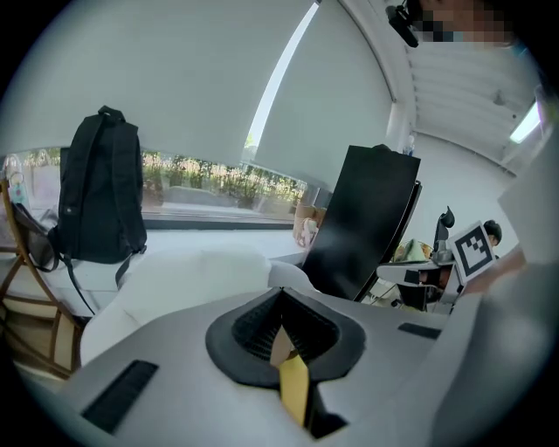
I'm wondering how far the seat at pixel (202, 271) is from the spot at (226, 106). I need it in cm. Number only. 64.9
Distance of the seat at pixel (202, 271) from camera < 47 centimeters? Yes.
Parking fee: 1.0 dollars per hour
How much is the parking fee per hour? 1.0 dollars
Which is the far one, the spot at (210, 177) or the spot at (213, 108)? spot at (210, 177)
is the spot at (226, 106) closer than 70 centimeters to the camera Yes.
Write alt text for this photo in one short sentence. A wide-angle view over a grey tabletop toward a window, with a dark backpack on the left and a tall black board on the right.
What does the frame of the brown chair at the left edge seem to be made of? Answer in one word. Wood
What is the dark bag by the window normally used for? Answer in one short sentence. It is used for carrying belongings on a person's back.
